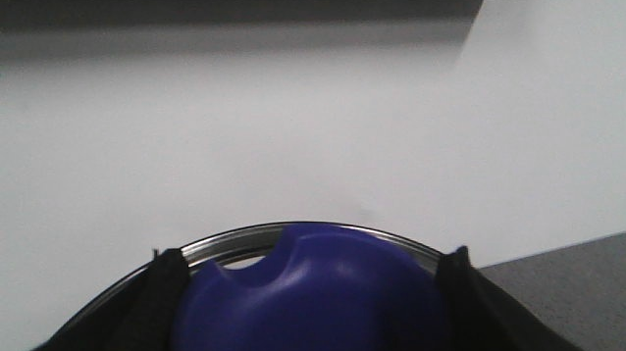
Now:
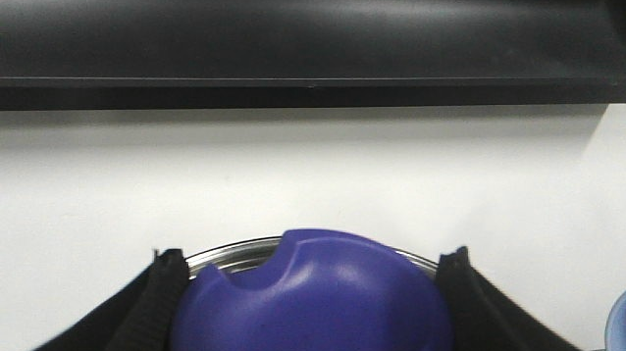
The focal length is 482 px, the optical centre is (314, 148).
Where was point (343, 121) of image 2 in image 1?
[178, 25]
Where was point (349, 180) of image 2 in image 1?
[195, 102]
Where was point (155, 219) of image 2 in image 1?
out of view
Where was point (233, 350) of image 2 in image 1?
moved
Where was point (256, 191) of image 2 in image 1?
[69, 120]
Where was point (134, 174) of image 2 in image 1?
out of view
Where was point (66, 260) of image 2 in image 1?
out of view
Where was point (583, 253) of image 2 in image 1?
[460, 169]
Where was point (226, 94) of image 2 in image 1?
out of view
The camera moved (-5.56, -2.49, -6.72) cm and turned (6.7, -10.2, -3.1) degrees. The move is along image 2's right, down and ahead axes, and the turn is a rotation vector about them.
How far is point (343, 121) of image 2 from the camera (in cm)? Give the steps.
In image 1: (178, 25)
Lens distortion: small
With the camera's turn undone = (178, 25) rotated by (-6.7, 10.2, 3.1) degrees = (274, 82)
Parallax in x = 274 - 343 = -69 px
Pixels from centre = 274 - 314 = -40 px
Depth = (focal length * move right - pixels from centre * move ahead) / parallax = (482 * (-5.56) - (-40) * (-6.72)) / (-69) = (-2679.92 - 268.8) / (-69) = -2948.72 / (-69) = 42.7 cm
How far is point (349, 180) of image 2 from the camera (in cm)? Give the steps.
In image 1: (195, 102)
Lens distortion: small
With the camera's turn undone = (195, 102) rotated by (-6.7, 10.2, 3.1) degrees = (285, 155)
Parallax in x = 285 - 349 = -64 px
Pixels from centre = 285 - 314 = -29 px
Depth = (focal length * move right - pixels from centre * move ahead) / parallax = (482 * (-5.56) - (-29) * (-6.72)) / (-64) = (-2679.92 - 194.88) / (-64) = -2874.8 / (-64) = 44.9 cm
